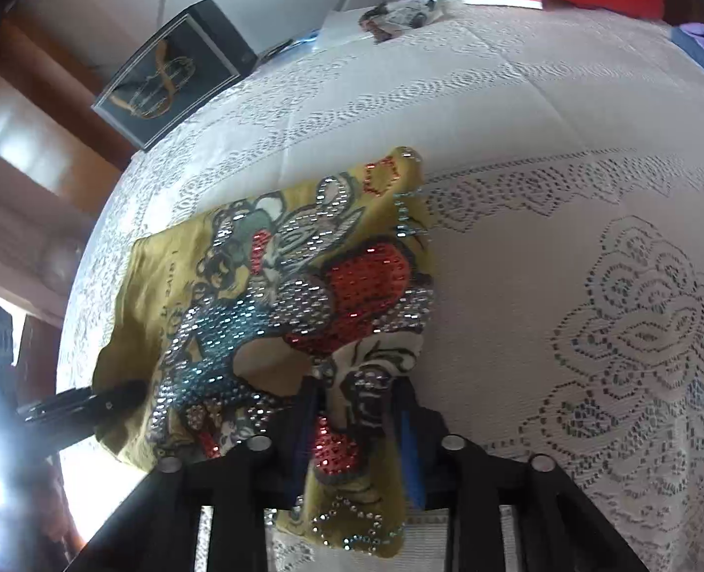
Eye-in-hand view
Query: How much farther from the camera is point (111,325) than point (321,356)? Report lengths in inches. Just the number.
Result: 6
